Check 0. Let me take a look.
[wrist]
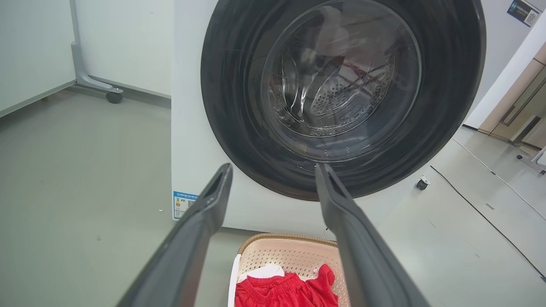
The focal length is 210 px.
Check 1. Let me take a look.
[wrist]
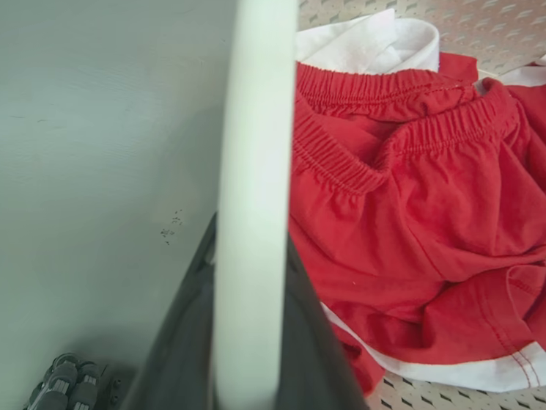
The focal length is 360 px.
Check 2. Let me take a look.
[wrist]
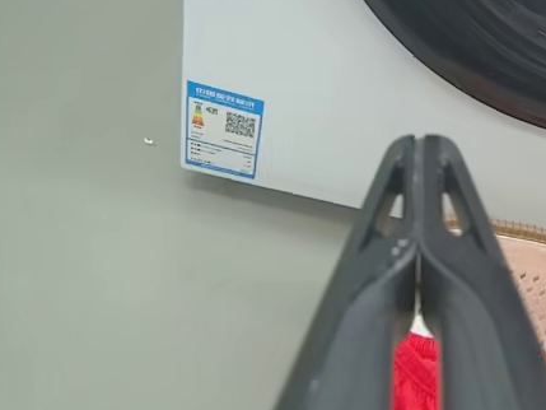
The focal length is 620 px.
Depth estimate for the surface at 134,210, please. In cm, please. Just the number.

63.3

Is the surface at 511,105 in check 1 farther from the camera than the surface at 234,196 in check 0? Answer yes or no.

No

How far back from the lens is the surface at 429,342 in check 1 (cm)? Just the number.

20.0

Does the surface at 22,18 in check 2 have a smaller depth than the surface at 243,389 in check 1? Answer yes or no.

No

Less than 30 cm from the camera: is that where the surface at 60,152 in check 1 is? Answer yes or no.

Yes

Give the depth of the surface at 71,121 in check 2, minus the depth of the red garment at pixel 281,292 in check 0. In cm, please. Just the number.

23.6

